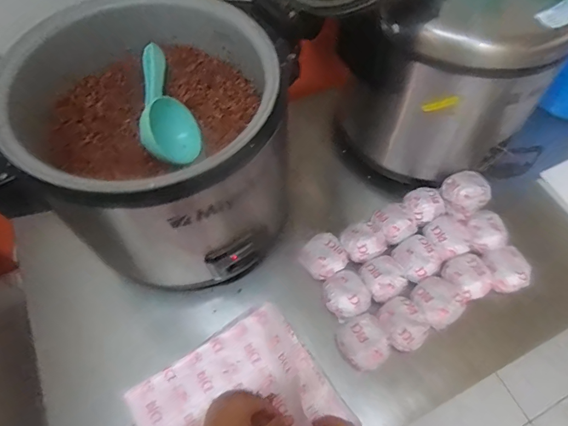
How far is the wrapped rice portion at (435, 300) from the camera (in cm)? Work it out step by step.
Edge pixels: (421, 280), (455, 321)
Physical span: about 8.8 cm
Apparent span = sqrt((455 - 421)^2 + (321 - 280)^2) = 53 px
Focal length: about 400 px
Distance from the camera = focal length * physical span / apparent span = 400 * 8.8 / 53 = 66.4 cm
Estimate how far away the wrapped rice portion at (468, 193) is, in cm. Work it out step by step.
Edge pixels: (445, 205), (488, 181)
Physical span: about 8.9 cm
Apparent span = sqrt((488 - 445)^2 + (205 - 181)^2) = 49 px
Distance from the camera = focal length * physical span / apparent span = 400 * 8.9 / 49 = 72.7 cm
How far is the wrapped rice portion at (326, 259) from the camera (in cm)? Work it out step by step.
Edge pixels: (306, 270), (339, 240)
Physical span: about 7.8 cm
Apparent span = sqrt((339 - 306)^2 + (270 - 240)^2) = 45 px
Distance from the camera = focal length * physical span / apparent span = 400 * 7.8 / 45 = 69.3 cm
